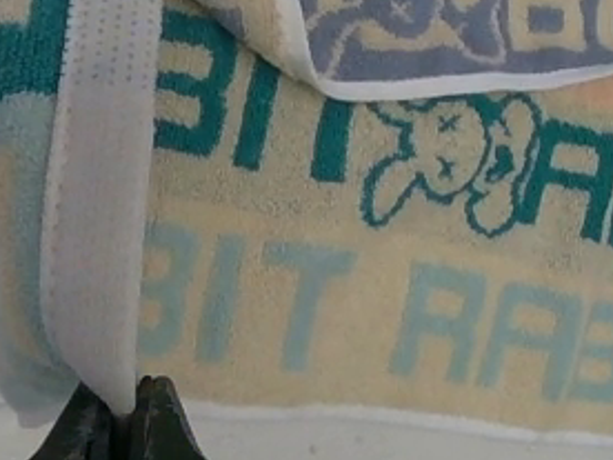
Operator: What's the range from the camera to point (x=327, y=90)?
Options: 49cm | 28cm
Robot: 28cm
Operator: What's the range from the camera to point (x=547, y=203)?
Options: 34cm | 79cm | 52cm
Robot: 34cm
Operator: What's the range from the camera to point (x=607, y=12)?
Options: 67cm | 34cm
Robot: 34cm
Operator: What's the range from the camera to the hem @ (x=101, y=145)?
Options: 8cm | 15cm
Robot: 15cm
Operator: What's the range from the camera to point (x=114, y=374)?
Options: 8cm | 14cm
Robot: 14cm
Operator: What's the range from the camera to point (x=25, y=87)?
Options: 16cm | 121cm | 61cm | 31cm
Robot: 16cm
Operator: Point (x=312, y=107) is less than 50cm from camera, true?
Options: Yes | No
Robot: Yes
